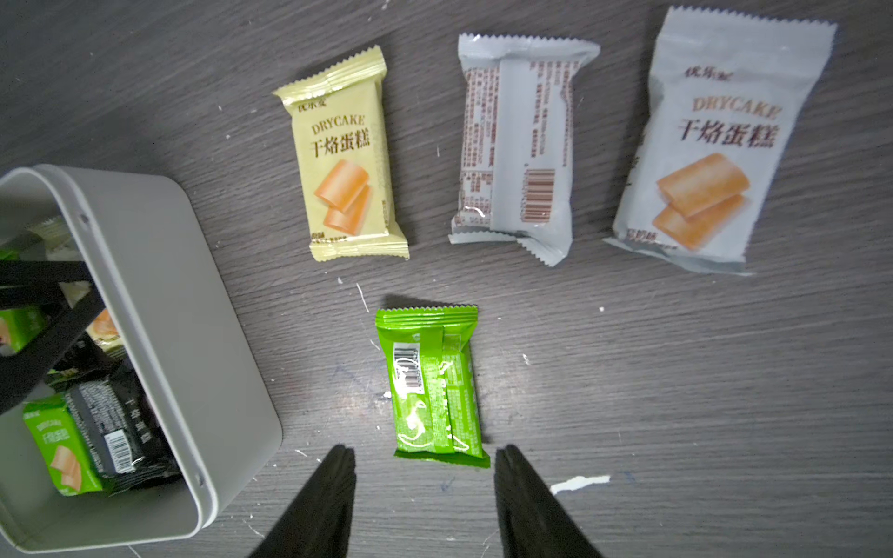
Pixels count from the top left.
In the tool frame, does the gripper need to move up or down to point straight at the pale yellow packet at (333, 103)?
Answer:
up
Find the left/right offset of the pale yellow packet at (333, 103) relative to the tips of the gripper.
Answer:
left 4.9 cm
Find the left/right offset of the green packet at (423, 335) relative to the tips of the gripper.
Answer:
left 0.7 cm
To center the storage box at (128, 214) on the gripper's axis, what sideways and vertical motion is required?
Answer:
left 15.5 cm and up 4.5 cm
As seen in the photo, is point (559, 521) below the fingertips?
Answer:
yes
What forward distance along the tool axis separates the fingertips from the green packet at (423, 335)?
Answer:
approximately 7.2 cm
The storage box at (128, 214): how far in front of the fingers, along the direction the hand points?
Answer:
approximately 9.1 cm
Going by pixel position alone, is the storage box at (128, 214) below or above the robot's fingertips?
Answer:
above
